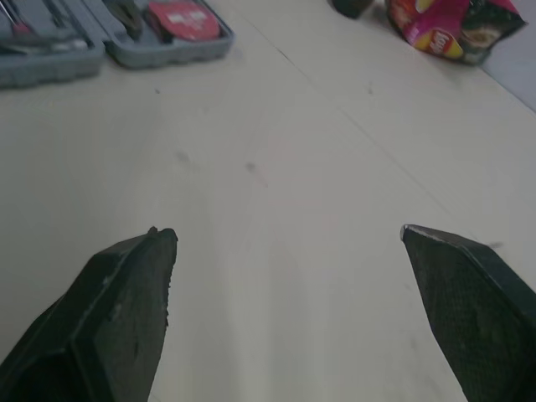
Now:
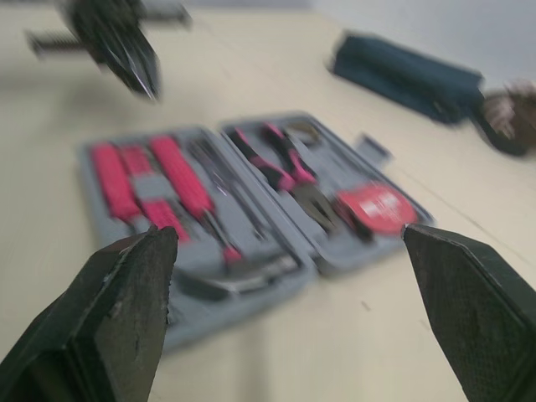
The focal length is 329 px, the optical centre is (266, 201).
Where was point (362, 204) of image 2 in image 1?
[168, 14]
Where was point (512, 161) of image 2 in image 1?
[342, 20]
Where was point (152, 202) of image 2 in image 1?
out of view
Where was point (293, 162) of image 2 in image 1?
out of view
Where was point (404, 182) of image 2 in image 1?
[229, 15]
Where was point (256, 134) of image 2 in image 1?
out of view
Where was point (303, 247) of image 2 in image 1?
[97, 33]
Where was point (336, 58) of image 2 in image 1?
out of view
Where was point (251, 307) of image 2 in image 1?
[33, 64]
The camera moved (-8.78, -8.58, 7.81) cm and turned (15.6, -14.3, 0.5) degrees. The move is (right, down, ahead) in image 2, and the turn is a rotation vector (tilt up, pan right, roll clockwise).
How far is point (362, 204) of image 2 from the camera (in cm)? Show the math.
Same point in image 1: (168, 14)
Lens distortion: small
Without the rotation = (168, 14) rotated by (-15.6, 14.3, -0.5) degrees = (258, 124)
Parallax in x = 258 − 362 = -104 px
Pixels from centre = 258 − 266 = -8 px
Depth = (focal length × move right − pixels from centre × move ahead) / parallax = (329 × (-8.78) − (-8) × 7.81) / (-104) = (-2888.62 − (-62.48)) / (-104) = -2826.14 / (-104) = 27.2 cm
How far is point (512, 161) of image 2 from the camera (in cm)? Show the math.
Same point in image 1: (342, 20)
Lens distortion: too large to triangulate
Depth ≈ 43.1 cm
